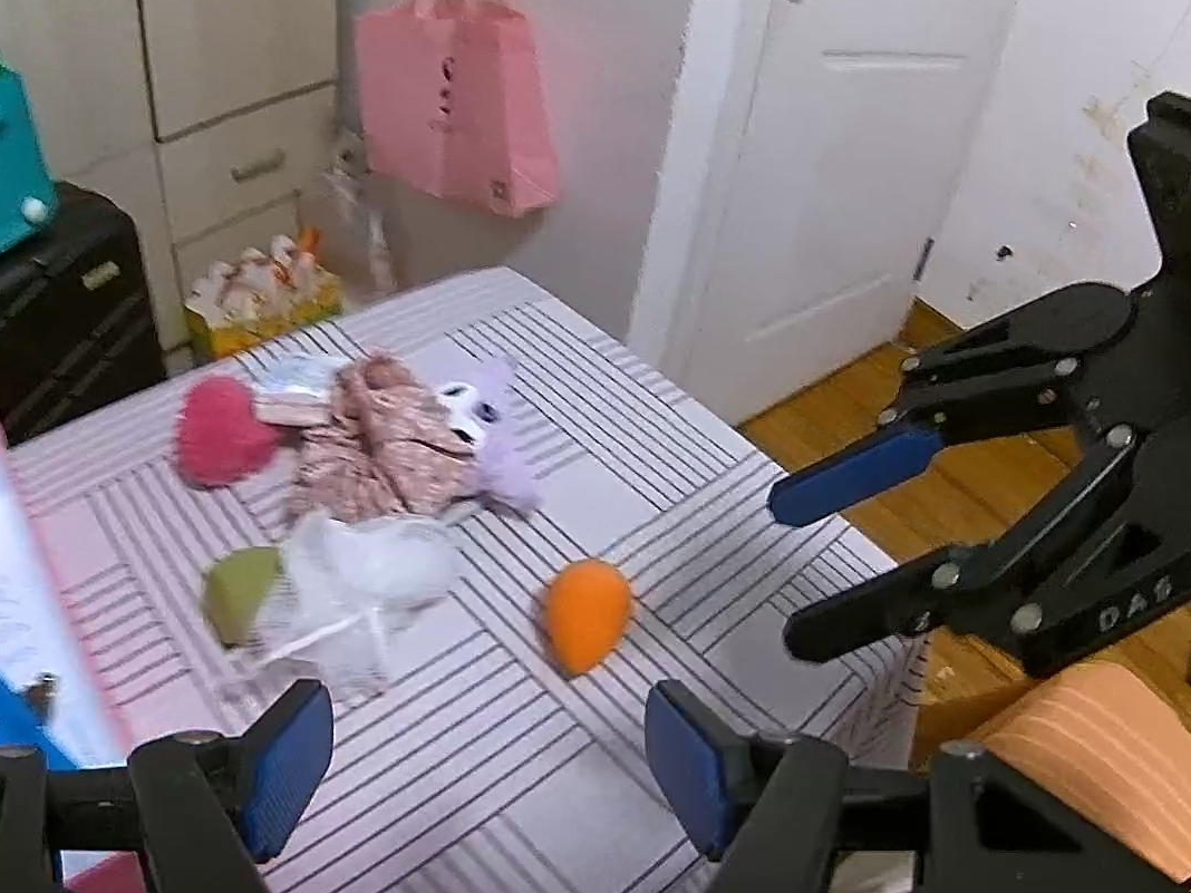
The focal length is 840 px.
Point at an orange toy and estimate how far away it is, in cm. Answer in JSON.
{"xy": [586, 615], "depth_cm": 36.4}
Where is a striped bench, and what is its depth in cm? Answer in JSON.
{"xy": [539, 797], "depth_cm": 33.1}
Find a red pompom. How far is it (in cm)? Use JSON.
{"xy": [223, 429], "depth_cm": 42.2}
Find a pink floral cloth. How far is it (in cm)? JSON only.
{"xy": [377, 446], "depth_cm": 39.4}
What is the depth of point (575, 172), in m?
1.003
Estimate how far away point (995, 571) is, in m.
0.167
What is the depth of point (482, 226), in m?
1.189
